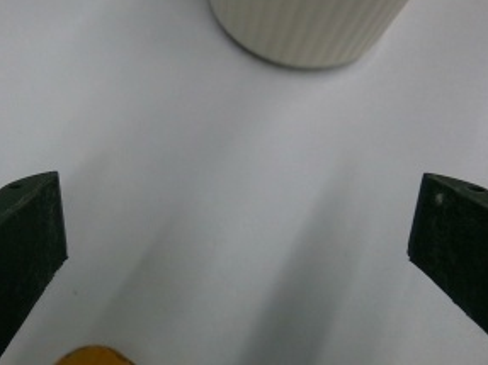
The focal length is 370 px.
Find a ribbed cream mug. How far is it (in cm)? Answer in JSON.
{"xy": [315, 2], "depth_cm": 12.7}
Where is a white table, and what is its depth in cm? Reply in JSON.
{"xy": [101, 111], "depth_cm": 14.9}
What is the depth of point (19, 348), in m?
0.112
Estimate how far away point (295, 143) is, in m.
0.149
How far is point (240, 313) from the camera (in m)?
0.121
